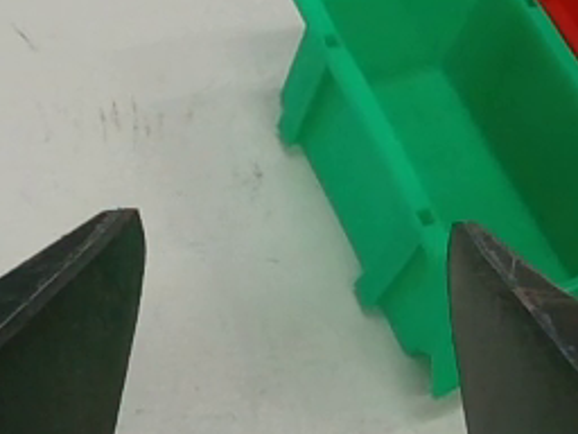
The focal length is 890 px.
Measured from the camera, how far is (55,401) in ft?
0.356

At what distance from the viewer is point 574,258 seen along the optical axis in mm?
430

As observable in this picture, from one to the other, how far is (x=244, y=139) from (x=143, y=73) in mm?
61

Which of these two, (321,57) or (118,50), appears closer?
(321,57)

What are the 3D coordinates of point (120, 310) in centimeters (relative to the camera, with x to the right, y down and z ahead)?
(-2.6, 1.4, 13.9)

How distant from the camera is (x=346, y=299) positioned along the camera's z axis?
40.6 centimetres

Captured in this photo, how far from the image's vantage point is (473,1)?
44.2cm

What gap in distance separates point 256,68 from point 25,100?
116mm

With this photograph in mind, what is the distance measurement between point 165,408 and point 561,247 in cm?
20.6

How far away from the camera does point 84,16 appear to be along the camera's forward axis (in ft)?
1.474

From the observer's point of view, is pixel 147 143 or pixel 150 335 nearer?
pixel 150 335

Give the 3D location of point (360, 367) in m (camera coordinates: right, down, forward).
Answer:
(0.031, 0.064, 0.392)

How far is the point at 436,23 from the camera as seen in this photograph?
44.7cm

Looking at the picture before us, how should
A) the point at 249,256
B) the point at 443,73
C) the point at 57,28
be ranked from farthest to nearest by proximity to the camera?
the point at 443,73 → the point at 57,28 → the point at 249,256

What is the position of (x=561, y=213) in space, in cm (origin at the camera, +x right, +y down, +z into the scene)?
(13.3, -0.2, 43.0)

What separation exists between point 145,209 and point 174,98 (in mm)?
64

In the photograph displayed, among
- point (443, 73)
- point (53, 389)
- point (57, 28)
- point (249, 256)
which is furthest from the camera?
point (443, 73)

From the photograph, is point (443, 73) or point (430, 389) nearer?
point (430, 389)

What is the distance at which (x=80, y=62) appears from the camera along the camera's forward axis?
0.435 meters

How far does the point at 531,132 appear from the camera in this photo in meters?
0.433

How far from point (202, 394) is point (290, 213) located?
97 millimetres

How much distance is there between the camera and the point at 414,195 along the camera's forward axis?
0.345m

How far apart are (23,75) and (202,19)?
99mm
